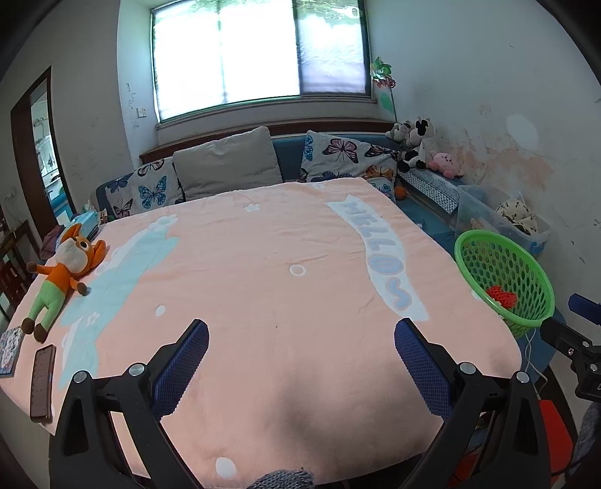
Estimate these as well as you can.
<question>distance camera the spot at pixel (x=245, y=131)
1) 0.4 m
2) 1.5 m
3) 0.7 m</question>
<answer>2) 1.5 m</answer>
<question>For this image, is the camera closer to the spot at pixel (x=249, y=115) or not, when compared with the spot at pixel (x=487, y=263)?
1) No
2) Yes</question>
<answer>1) No</answer>
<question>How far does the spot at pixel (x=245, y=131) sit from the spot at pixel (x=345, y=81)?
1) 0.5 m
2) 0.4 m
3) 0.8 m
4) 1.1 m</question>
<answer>4) 1.1 m</answer>
